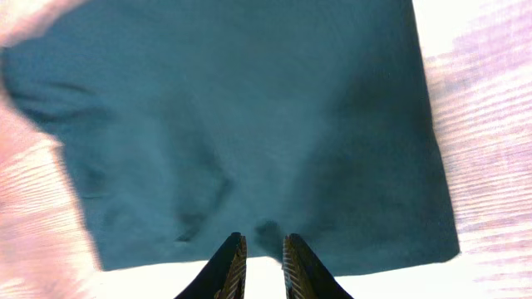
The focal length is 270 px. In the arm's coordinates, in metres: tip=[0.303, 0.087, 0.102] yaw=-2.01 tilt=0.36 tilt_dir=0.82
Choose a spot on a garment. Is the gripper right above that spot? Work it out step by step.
Garment: at (233, 110)
Going straight down, the gripper lands at: (316, 152)
Offset right in the image: about -0.065 m
Offset up in the image: about 0.026 m
Image right, in the arm's axes = (cos(yaw), sin(yaw)) = (cos(-2.01), sin(-2.01)) = (-0.425, -0.905)
Image up, in the arm's axes = (-sin(yaw), cos(yaw)) = (0.905, -0.425)
Move = offset right * image right + offset up * image up = -0.065 * (-0.425, -0.905) + 0.026 * (0.905, -0.425) = (0.051, 0.048) m
Target = tip + move = (0.303, 0.087) + (0.051, 0.048) = (0.354, 0.135) m
Length of the move = sqrt(0.051^2 + 0.048^2) = 0.070 m
Lined up (within 0.02 m)? 0.070 >= 0.02, so no
